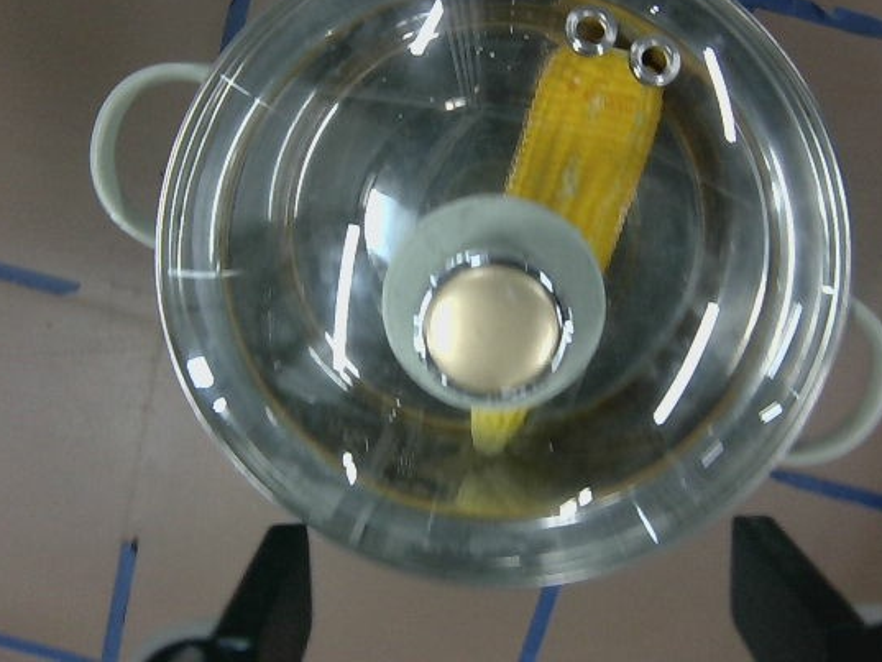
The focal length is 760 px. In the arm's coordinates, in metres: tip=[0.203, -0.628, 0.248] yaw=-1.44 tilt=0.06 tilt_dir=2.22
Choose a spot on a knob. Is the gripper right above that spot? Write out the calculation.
Knob: at (495, 329)
Where the gripper would land: (506, 309)
Offset right in the image ~ -0.004 m
Offset up in the image ~ 0.034 m (measured in the arm's xy plane; from this camera angle, the point appears below the landing spot)
Image right, in the arm's axes = (cos(yaw), sin(yaw)) = (cos(-1.44), sin(-1.44)) = (0.130, -0.991)
Image up, in the arm's axes = (-sin(yaw), cos(yaw)) = (0.991, 0.130)
Move = offset right * image right + offset up * image up = -0.004 * (0.130, -0.991) + 0.034 * (0.991, 0.130) = (0.033, 0.008) m
Target = tip + move = (0.203, -0.628) + (0.033, 0.008) = (0.236, -0.620) m
Length of the move = sqrt(0.033**2 + 0.008**2) = 0.034 m
Lined up (within 0.02 m)? 0.034 >= 0.02, so no
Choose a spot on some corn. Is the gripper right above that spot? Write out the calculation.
Corn: at (592, 161)
Where the gripper would land: (506, 309)
Offset right in the image ~ 0.034 m
Offset up in the image ~ 0.078 m
Image right, in the arm's axes = (cos(yaw), sin(yaw)) = (cos(-1.44), sin(-1.44)) = (0.130, -0.991)
Image up, in the arm's axes = (-sin(yaw), cos(yaw)) = (0.991, 0.130)
Move = offset right * image right + offset up * image up = 0.034 * (0.130, -0.991) + 0.078 * (0.991, 0.130) = (0.082, -0.024) m
Target = tip + move = (0.203, -0.628) + (0.082, -0.024) = (0.285, -0.652) m
Length of the move = sqrt(0.082**2 + (-0.024)**2) = 0.085 m
Lined up (within 0.02 m)? 0.085 >= 0.02, so no
